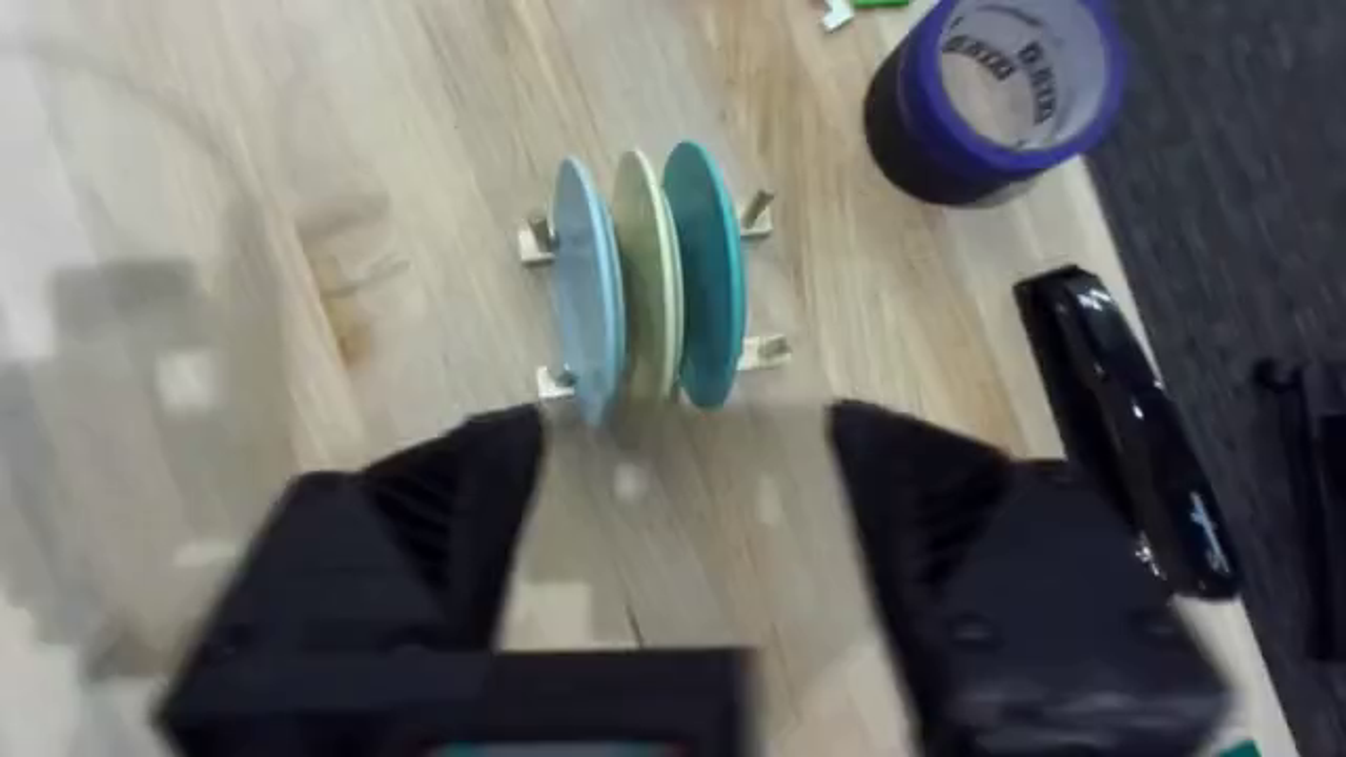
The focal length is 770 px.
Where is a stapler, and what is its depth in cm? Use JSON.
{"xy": [1115, 411], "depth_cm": 38.2}
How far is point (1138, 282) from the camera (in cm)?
135.9
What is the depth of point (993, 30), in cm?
38.9
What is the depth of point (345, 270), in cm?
38.0
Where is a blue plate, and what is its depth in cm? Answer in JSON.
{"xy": [695, 188], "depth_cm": 29.9}
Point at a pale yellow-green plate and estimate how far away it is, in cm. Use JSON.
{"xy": [642, 219], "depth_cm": 29.8}
